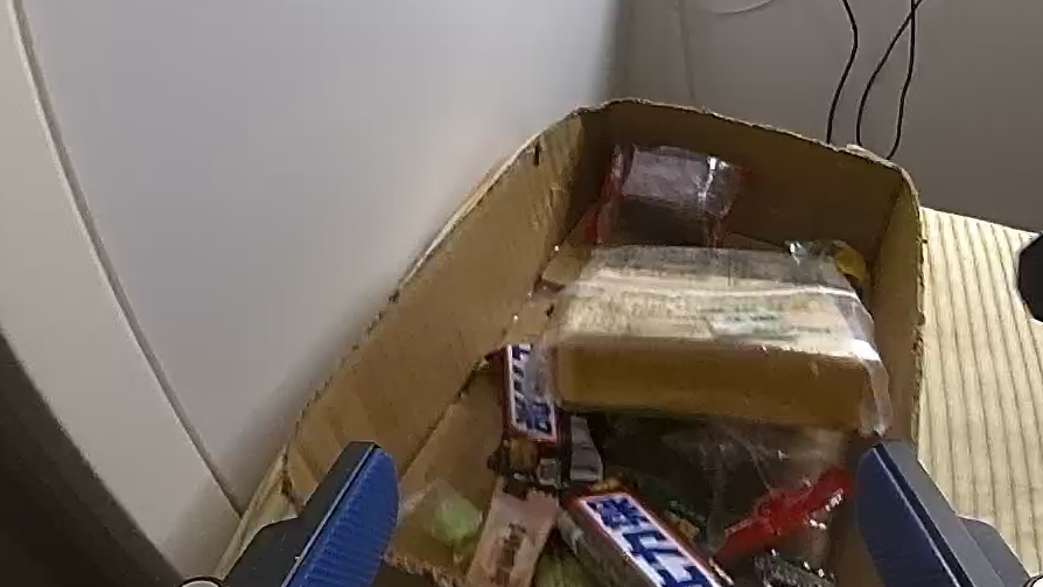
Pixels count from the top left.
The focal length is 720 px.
**Suppose a radar at the camera lens pinged once. Would the echo off the wrapped bread loaf located at x=718, y=354 arrive before the echo off the red wrapper located at x=671, y=184?**
yes

**If the red wrapper located at x=671, y=184 were perfectly sharp in this shot, would any blur on the wrapped bread loaf located at x=718, y=354 come from it being behind the focus or in front of the focus?**
in front of the focus

